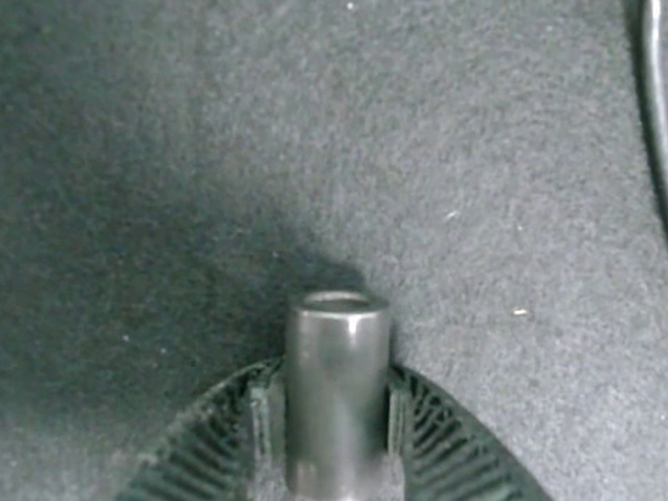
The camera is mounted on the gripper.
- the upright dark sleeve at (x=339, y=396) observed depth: 107 mm.
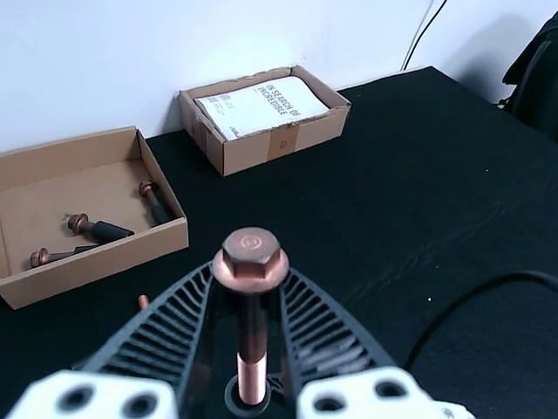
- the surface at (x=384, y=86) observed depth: 743 mm.
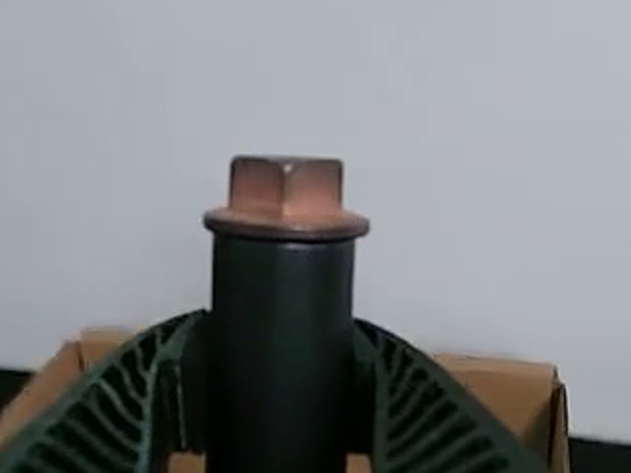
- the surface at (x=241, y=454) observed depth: 119 mm.
